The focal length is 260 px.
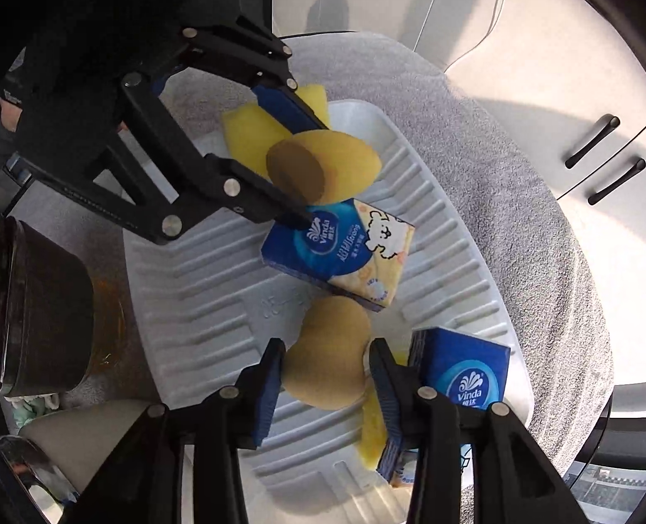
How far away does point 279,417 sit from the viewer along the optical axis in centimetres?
12.4

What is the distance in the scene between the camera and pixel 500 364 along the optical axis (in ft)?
0.306

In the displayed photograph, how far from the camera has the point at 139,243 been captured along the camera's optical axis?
126 millimetres

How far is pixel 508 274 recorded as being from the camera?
0.554ft

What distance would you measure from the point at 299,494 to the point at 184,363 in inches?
4.21

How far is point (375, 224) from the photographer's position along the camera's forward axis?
0.138 m

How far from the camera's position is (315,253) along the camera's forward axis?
130mm

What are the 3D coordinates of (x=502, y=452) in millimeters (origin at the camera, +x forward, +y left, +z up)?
(40, -48, -49)

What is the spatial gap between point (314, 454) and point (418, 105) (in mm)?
326

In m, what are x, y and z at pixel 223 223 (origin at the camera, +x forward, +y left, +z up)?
(0.160, 0.066, 0.027)

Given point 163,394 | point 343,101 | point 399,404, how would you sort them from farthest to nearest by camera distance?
point 343,101 > point 163,394 > point 399,404

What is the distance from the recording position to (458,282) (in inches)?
5.83

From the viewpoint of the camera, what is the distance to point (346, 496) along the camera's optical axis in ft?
0.350

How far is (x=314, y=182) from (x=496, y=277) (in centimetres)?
15.5

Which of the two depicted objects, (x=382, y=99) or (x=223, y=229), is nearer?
(x=223, y=229)

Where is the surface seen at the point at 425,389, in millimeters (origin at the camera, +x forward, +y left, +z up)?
(73, -35, -42)

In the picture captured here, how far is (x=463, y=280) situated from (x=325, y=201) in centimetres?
10.0

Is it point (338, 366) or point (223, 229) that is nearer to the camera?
point (338, 366)

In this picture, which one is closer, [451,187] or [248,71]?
[248,71]

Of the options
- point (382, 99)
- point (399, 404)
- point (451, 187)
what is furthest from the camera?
point (382, 99)

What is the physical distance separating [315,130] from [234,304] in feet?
0.351

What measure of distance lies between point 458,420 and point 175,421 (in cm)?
8.8

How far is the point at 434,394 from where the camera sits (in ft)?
0.229
